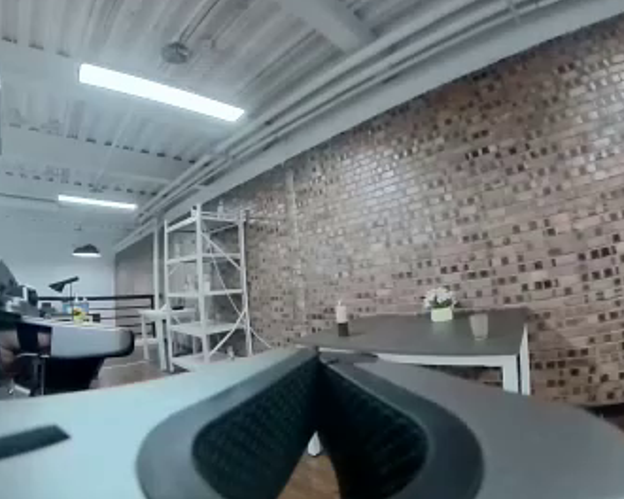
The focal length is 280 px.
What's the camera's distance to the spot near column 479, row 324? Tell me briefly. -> Depth: 1.1 m.
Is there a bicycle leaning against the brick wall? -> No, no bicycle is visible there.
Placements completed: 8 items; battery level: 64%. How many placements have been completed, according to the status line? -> According to the status line, 8 items have been placed.
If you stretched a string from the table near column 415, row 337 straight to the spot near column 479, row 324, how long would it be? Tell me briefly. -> About 0.3 m apart.
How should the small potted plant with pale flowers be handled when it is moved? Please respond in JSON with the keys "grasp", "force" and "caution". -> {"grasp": "hold the sides of the pot", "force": "gentle", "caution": "keep it upright and avoid touching the flowers"}
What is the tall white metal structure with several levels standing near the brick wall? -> It is a shelving unit.
